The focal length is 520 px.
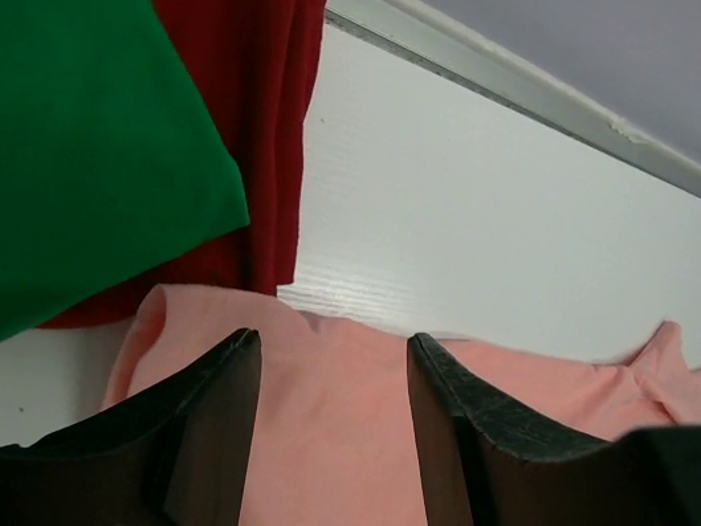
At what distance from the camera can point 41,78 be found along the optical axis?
15.1 centimetres

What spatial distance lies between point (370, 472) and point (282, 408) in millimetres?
71

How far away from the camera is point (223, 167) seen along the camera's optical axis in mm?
175

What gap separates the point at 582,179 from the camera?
394 mm

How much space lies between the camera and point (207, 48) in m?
0.201

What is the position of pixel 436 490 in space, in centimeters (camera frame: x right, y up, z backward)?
(1.7, -4.4, -9.9)

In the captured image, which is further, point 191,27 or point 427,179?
point 427,179

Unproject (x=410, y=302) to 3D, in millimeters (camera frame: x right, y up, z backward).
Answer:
(35, -23, -302)

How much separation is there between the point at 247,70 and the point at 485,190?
183 millimetres

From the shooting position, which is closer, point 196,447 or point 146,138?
point 196,447

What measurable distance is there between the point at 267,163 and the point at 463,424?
0.152 meters

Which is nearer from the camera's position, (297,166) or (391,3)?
(297,166)

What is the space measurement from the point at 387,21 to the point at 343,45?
0.120 feet

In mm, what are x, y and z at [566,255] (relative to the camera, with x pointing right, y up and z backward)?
(161, 6, -385)

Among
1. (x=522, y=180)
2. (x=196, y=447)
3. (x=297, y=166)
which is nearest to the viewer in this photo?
(x=196, y=447)

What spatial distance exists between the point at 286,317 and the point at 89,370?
8.3cm

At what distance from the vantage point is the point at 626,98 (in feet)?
1.299

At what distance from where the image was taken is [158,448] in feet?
0.236

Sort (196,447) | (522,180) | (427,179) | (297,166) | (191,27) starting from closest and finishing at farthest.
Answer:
(196,447) < (191,27) < (297,166) < (427,179) < (522,180)

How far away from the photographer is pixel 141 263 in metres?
0.173

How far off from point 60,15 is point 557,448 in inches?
6.58

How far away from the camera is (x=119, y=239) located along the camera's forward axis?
6.50 inches

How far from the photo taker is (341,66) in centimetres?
27.2
